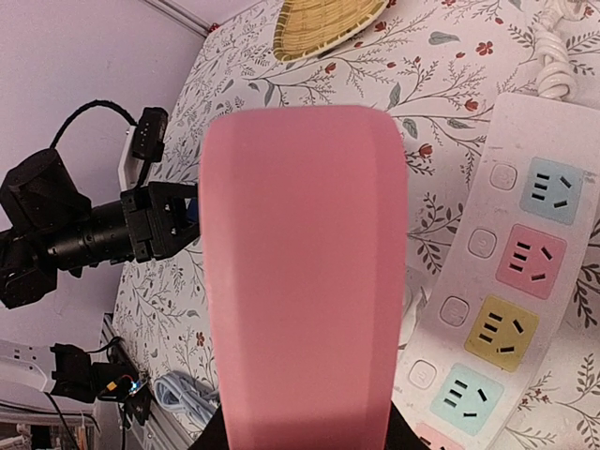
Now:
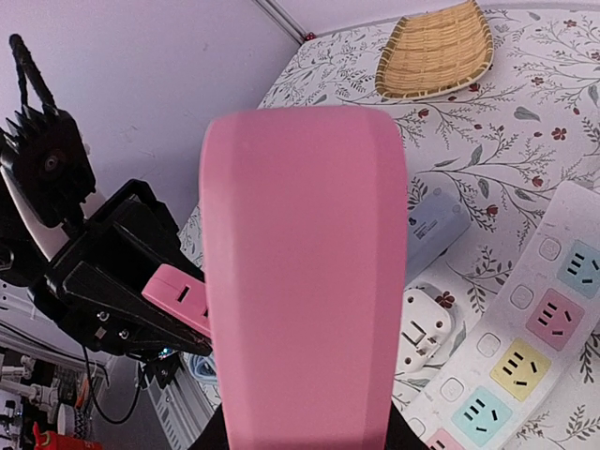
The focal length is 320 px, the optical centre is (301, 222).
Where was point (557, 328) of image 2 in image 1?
[536, 271]
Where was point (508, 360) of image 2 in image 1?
[484, 324]
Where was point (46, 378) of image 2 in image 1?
[46, 440]
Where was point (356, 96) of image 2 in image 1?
[261, 71]
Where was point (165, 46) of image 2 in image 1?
[67, 73]
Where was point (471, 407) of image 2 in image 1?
[450, 391]
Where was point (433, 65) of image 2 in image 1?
[333, 16]
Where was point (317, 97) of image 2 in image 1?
[224, 84]
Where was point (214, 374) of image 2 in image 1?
[179, 401]
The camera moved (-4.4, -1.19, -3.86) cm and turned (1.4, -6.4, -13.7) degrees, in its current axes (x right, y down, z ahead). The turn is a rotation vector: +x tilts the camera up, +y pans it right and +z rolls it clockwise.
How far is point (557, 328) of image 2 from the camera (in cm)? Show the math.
Same point in image 1: (536, 271)
Lens distortion: too large to triangulate
Estimated depth ~ 16.0 cm
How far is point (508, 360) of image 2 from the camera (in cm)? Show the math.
Same point in image 1: (484, 324)
Lens distortion: too large to triangulate
Estimated depth ~ 17.4 cm
